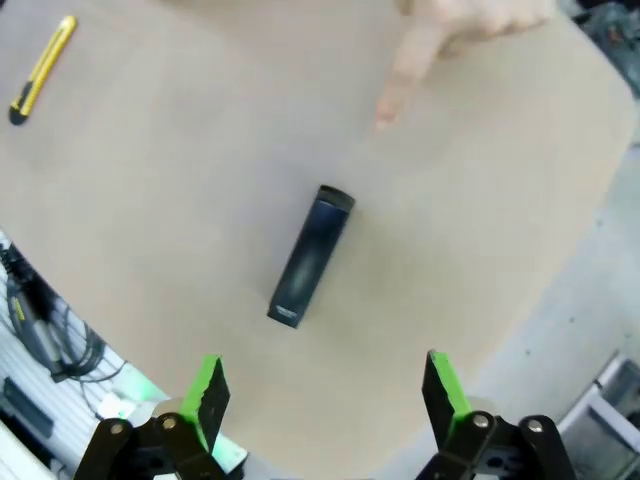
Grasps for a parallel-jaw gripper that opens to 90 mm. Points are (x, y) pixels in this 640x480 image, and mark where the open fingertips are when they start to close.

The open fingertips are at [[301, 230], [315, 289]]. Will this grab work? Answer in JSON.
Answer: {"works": false, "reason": "too_narrow"}

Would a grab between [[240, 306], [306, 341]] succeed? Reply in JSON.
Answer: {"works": false, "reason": "slips"}

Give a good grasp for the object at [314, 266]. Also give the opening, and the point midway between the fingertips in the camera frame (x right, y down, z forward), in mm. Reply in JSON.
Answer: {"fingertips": [[280, 247], [336, 272]], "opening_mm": 51, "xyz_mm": [-10, 10, 298]}

